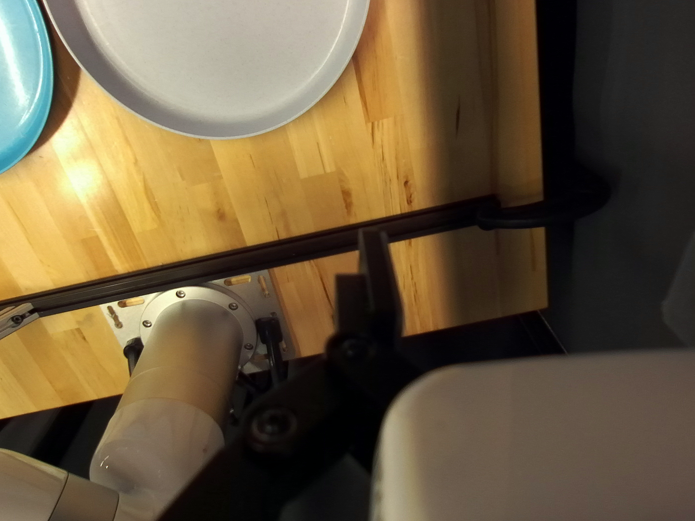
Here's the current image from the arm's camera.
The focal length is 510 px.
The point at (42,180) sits 468mm from the camera.
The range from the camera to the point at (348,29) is 415mm.
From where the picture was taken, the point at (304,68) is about 431mm away.
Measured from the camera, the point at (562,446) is 67mm away.
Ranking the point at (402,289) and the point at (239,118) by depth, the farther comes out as the point at (402,289).
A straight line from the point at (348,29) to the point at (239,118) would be 118mm long.
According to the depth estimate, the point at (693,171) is 423mm from the camera.
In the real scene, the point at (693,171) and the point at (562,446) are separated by 444mm, point to point.
